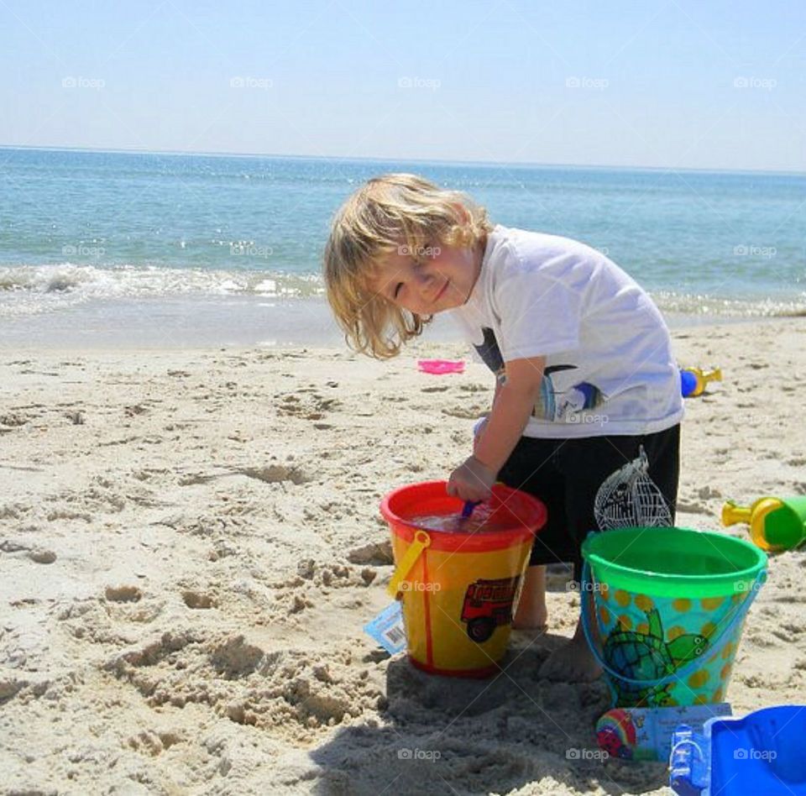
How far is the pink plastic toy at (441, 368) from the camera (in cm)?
510.2
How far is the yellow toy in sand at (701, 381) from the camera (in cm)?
458.2
